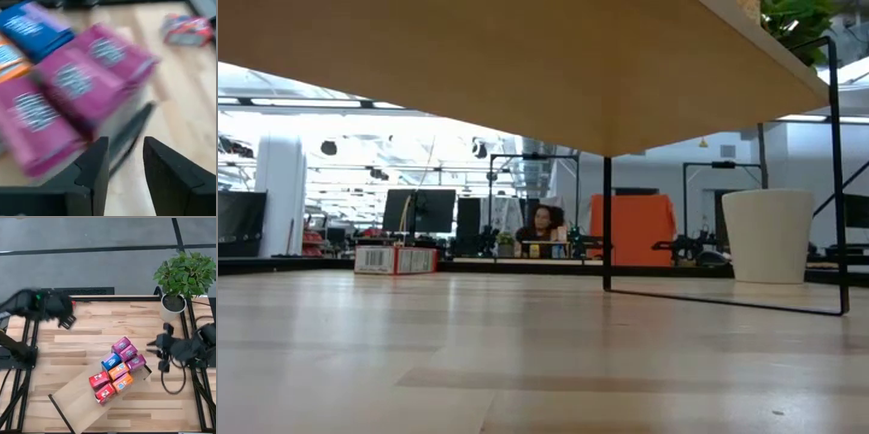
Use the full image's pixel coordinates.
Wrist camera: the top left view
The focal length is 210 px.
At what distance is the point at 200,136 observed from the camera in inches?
17.89

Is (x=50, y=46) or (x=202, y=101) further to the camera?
(x=202, y=101)

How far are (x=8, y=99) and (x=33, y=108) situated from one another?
0.063 feet

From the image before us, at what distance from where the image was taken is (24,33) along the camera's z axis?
0.189 metres

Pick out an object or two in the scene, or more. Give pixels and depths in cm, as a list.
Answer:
- magenta boxes [73,84]: 16.0 cm

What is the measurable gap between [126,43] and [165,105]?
1.086 ft

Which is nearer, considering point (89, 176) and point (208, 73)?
point (89, 176)

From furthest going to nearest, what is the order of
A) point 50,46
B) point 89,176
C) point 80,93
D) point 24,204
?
point 50,46
point 80,93
point 89,176
point 24,204

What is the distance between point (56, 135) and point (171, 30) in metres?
0.532

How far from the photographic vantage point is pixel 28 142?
132 mm

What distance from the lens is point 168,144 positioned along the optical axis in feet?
1.438

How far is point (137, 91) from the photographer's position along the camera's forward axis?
18.6 centimetres

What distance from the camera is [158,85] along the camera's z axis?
52.2cm

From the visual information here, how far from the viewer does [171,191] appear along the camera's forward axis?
0.070m

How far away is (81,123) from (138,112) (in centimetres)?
11.8

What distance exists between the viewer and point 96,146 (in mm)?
90

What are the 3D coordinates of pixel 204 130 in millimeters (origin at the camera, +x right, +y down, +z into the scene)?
(216, 50, 464)

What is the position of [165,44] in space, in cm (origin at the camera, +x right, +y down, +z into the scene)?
(16.5, -18.3, 60.0)
